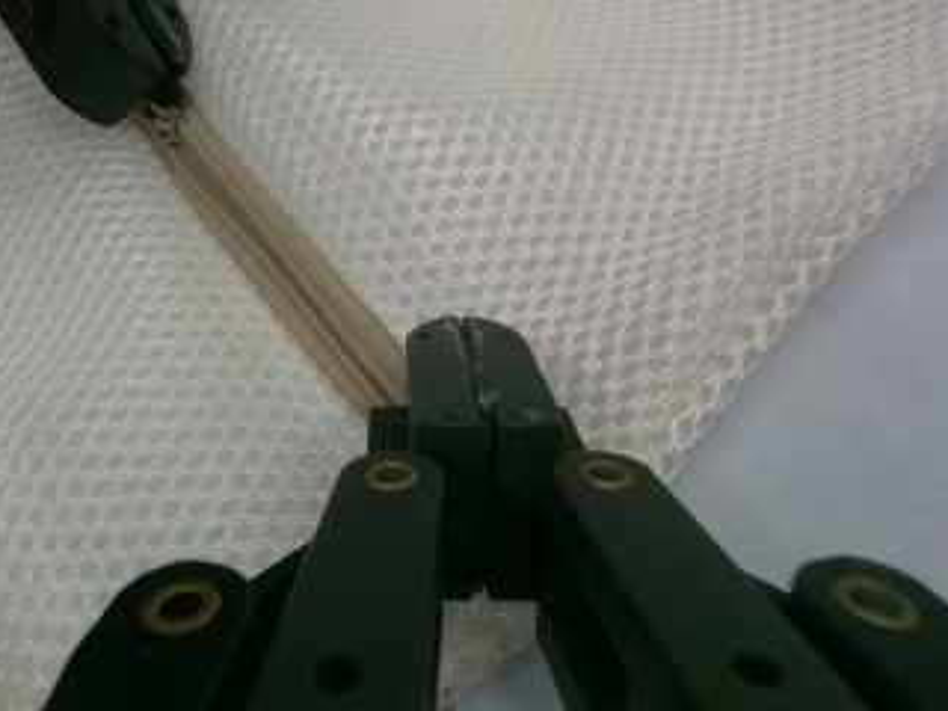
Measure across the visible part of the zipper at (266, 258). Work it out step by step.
True size ≈ 1.2 cm
Endpoints: (247, 275), (299, 231)
Apparent size = √((299 - 247)² + (275 - 231)²) = 68 px
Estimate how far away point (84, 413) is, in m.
0.101
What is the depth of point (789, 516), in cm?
10.1
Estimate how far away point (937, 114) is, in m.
0.119
